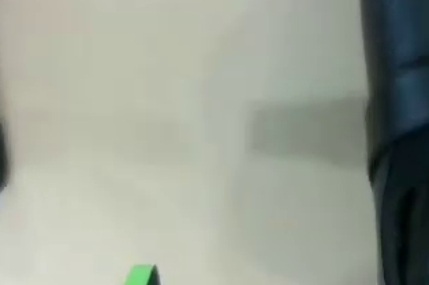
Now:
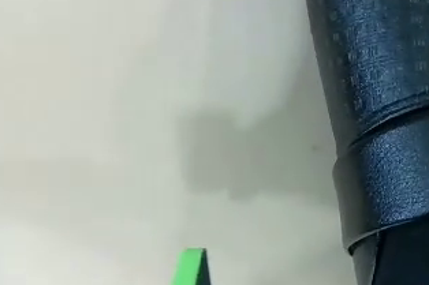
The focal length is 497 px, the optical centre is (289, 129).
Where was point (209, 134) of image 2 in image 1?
[275, 99]
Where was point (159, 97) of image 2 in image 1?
[240, 66]
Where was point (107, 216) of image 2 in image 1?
[179, 160]
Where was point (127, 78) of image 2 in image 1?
[218, 48]
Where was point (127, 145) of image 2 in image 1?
[208, 101]
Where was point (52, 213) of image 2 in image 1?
[132, 153]
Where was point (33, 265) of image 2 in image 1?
[103, 199]
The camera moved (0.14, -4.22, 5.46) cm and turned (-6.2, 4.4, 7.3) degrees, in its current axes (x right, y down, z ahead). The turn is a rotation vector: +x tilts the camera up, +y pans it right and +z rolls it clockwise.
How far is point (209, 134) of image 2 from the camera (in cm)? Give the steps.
In image 1: (275, 99)
Lens distortion: small
Corrected for the turn = (275, 99) rotated by (6.2, -4.4, -7.3) degrees = (229, 49)
Disparity in y = 49 - 134 = -85 px
Pixels from centre = 49 - 129 = -80 px
Depth = (focal length * move down - pixels from centre * move ahead) / disparity = (497 * (-4.22) - (-80) * 5.46) / (-85) = (-2097.34 - (-436.8)) / (-85) = -1660.54 / (-85) = 19.5 cm
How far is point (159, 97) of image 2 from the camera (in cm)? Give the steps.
In image 1: (240, 66)
Lens distortion: small
Corrected for the turn = (240, 66) rotated by (6.2, -4.4, -7.3) degrees = (188, 19)
Disparity in y = 19 - 97 = -78 px
Pixels from centre = 19 - 129 = -110 px
Depth = (focal length * move down - pixels from centre * move ahead) / disparity = (497 * (-4.22) - (-110) * 5.46) / (-78) = (-2097.34 - (-600.6)) / (-78) = -1496.74 / (-78) = 19.2 cm
